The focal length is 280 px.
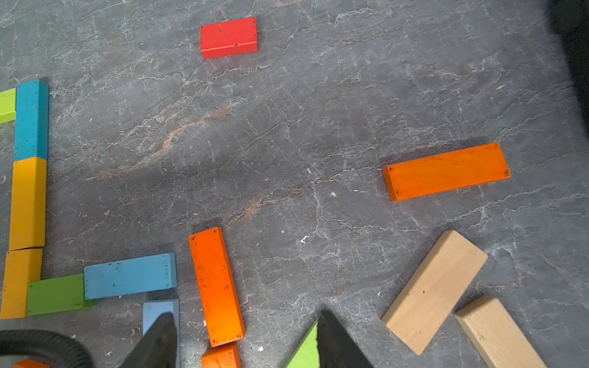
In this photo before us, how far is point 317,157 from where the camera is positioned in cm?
27.3

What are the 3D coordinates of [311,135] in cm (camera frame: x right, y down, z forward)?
(1.4, -4.5, 27.7)

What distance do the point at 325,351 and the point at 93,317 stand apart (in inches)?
10.44

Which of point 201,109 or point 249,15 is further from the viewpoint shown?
point 249,15

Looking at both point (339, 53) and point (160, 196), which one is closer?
point (160, 196)

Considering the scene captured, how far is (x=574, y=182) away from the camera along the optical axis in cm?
27.0

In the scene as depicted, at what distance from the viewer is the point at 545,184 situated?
27.0 cm

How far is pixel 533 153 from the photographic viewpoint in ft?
0.90

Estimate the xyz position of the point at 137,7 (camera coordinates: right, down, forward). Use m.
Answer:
(-0.194, -0.204, 0.308)

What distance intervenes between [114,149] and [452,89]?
34.5 centimetres

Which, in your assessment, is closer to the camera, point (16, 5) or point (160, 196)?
point (160, 196)

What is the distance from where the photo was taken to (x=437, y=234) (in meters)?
0.26

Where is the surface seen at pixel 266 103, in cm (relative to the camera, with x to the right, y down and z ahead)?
(-3.0, -7.8, 28.3)

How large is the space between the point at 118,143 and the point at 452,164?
0.33 meters

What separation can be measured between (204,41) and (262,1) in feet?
0.27

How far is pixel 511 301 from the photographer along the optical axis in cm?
25.2

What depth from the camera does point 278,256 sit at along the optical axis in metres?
0.26

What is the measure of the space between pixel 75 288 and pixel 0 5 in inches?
15.19

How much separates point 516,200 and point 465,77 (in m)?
0.11

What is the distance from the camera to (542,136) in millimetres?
277

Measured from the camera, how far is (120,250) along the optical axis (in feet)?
0.84
